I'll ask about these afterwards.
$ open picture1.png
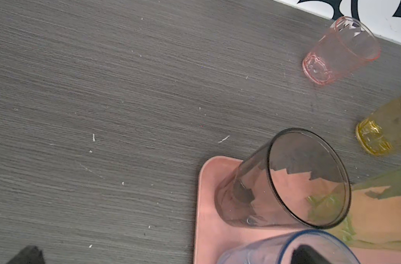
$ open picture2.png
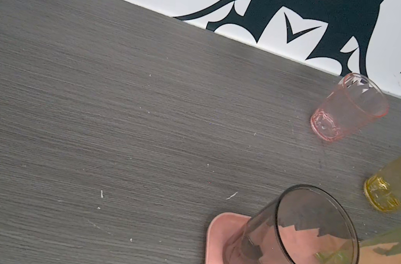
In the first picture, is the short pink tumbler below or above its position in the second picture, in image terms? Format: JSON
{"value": "above"}
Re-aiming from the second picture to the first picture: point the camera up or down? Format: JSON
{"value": "down"}
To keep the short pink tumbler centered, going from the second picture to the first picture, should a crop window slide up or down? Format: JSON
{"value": "up"}
